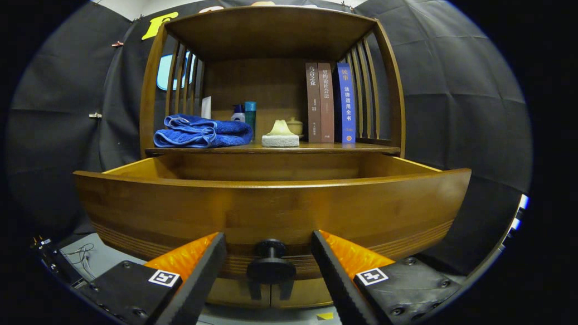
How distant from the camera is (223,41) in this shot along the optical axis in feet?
1.371

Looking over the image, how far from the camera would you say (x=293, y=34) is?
41.1 cm

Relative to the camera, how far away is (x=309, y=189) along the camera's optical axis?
0.137m

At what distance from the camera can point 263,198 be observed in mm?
135

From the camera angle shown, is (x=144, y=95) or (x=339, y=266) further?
(x=144, y=95)

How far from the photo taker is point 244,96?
0.622 m

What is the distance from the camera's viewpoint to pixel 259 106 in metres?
0.634

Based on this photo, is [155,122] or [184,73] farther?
[155,122]

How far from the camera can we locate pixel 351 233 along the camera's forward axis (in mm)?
149

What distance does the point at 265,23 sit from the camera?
0.339 meters

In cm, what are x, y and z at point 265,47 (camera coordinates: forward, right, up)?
(49.6, -6.7, 44.6)

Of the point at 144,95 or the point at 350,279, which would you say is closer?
the point at 350,279

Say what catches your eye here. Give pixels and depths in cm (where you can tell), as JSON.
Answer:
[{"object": "drawer", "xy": [272, 205], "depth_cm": 13.6}, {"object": "countertop", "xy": [355, 148], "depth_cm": 32.1}, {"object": "grey floor", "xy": [224, 322]}]

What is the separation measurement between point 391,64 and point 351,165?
0.959ft

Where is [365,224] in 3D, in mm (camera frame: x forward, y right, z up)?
(149, 72, -66)

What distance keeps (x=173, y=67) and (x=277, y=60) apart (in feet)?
1.316

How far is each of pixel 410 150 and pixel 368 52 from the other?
62.7cm

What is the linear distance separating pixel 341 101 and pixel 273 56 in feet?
1.148
